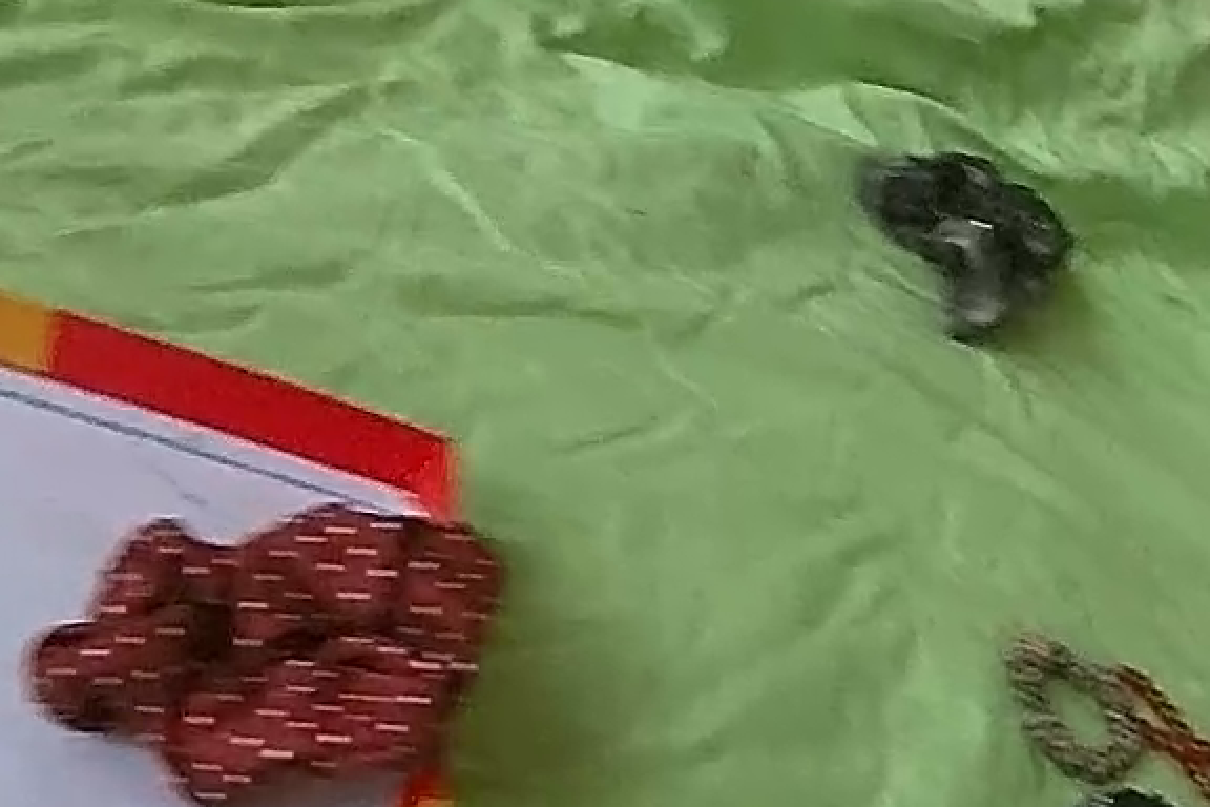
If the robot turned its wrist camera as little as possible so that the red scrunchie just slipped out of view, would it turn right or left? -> Right.
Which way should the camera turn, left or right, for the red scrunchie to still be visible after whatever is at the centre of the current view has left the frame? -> Left.
